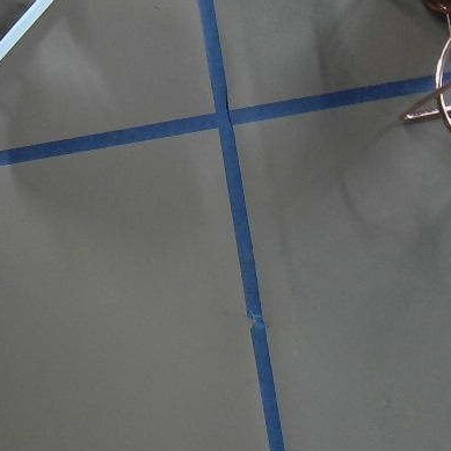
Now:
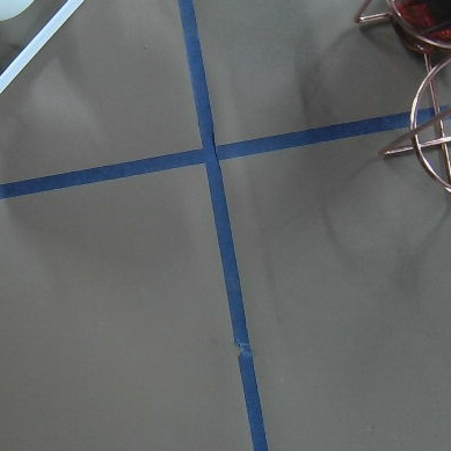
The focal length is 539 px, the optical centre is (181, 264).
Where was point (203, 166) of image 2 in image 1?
[216, 131]
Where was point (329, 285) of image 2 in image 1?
[346, 256]
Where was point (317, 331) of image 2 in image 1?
[332, 302]
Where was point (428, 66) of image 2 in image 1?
out of view
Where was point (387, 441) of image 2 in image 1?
[403, 415]
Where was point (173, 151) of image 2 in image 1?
[185, 115]
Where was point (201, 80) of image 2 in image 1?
[214, 41]
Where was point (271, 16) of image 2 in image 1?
out of view
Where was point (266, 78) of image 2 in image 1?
[282, 39]
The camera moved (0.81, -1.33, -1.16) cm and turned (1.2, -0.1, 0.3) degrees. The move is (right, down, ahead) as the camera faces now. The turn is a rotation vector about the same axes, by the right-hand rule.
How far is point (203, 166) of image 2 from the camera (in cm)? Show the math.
In image 1: (216, 131)
Lens distortion: small
Corrected for the turn = (216, 131) rotated by (-1.2, 0.1, -0.3) degrees = (216, 143)
Disparity in y = 143 − 166 = -23 px
Pixels from centre = 143 − 264 = -121 px
Depth = (focal length × move down − pixels from centre × move ahead) ÷ disparity = (539 × (-1.33) − (-121) × (-1.16)) ÷ (-23) = (-716.87 − 140.36) ÷ (-23) = -857.23 ÷ (-23) = 37.3 cm
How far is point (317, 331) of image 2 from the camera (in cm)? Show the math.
In image 1: (332, 302)
Lens distortion: small
Corrected for the turn = (332, 302) rotated by (-1.2, 0.1, -0.3) degrees = (333, 313)
Disparity in y = 313 − 331 = -18 px
Pixels from centre = 313 − 264 = 49 px
Depth = (focal length × move down − pixels from centre × move ahead) ÷ disparity = (539 × (-1.33) − 49 × (-1.16)) ÷ (-18) = (-716.87 − (-56.84)) ÷ (-18) = -660.03 ÷ (-18) = 36.7 cm
